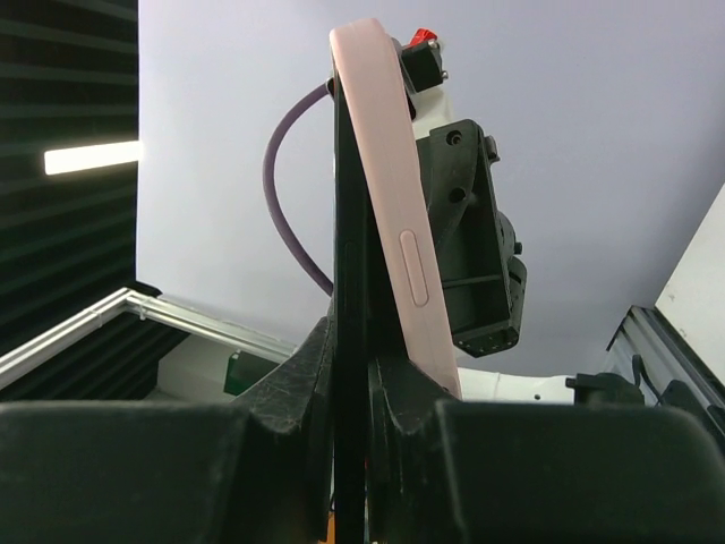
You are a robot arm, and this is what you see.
> Next: the point at <624, 27> or the point at <342, 64>, which is closer to the camera?
the point at <342, 64>
> Need depth of the phone at <349, 227> from the camera. No need to be exact.
approx. 11 cm
> The point at <127, 243> or the point at <253, 22>, farther from camera?
the point at <127, 243>
